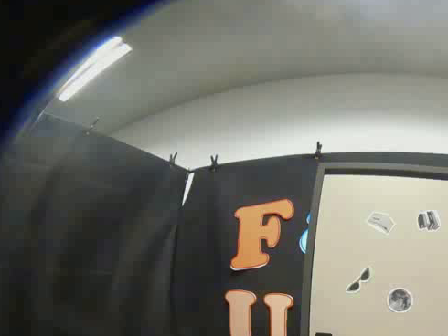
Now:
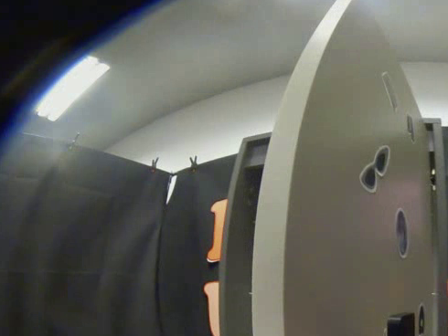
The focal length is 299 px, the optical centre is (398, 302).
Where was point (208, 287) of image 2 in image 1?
[231, 295]
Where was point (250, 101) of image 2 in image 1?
[273, 104]
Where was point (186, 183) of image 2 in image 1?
[204, 183]
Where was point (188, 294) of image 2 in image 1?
[205, 300]
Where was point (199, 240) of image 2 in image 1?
[220, 245]
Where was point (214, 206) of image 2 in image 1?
[239, 212]
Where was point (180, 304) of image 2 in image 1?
[196, 310]
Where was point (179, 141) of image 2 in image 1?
[196, 136]
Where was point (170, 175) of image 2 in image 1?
[187, 172]
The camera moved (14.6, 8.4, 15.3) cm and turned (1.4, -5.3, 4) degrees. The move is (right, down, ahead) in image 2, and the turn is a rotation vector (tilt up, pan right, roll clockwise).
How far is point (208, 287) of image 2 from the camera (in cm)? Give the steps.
Match in image 1: (231, 295)
Lens distortion: too large to triangulate
Depth ≈ 93.0 cm
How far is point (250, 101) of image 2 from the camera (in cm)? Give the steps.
Match in image 1: (273, 104)
Lens distortion: too large to triangulate
Depth ≈ 106.7 cm
